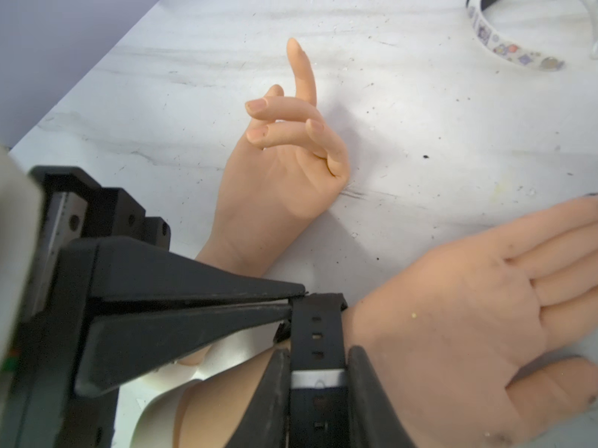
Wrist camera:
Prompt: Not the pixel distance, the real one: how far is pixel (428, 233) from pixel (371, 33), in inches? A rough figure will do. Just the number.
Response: 7

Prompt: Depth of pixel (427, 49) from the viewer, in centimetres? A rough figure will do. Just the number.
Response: 20

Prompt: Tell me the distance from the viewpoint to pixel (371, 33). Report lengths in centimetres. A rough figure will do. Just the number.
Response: 23

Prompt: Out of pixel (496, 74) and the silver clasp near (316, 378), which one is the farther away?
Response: pixel (496, 74)

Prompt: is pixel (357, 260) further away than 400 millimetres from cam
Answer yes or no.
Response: no

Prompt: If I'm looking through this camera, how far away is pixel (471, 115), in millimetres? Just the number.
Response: 171

